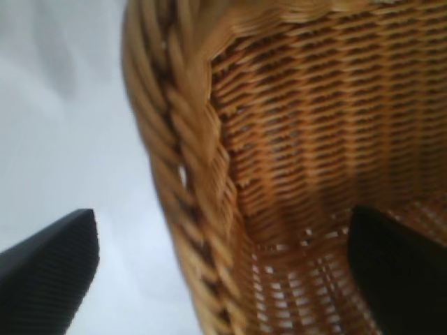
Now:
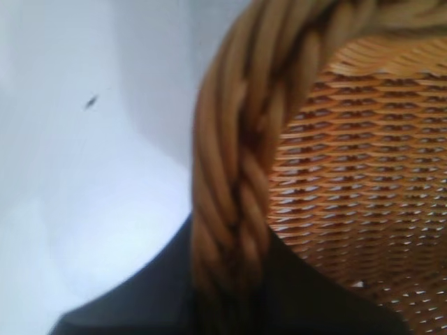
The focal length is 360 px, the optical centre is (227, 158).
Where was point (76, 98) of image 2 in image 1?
hidden
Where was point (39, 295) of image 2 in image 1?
[123, 278]
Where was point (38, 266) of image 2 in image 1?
[122, 247]
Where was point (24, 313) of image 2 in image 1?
[109, 298]
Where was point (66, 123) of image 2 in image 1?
hidden
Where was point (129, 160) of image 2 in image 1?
hidden
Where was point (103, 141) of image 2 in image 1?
hidden
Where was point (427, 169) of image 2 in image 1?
out of view
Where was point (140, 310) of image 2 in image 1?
on the gripper
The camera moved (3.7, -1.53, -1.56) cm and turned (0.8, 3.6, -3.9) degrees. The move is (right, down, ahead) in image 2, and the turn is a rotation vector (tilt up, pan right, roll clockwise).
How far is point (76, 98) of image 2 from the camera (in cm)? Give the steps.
In image 1: hidden, so can't triangulate
Depth ≈ 18.9 cm
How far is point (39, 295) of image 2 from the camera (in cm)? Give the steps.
In image 1: (123, 278)
Lens distortion: small
Without the rotation = (123, 278) rotated by (-0.8, -3.6, 3.9) degrees = (89, 278)
Parallax in x = 89 − 39 = 50 px
Pixels from centre = 89 − 227 = -138 px
Depth = (focal length × move right − pixels from centre × move ahead) / parallax = (360 × 3.7 − (-138) × (-1.56)) / 50 = (1332 − 215.28) / 50 = 1116.72 / 50 = 22.3 cm
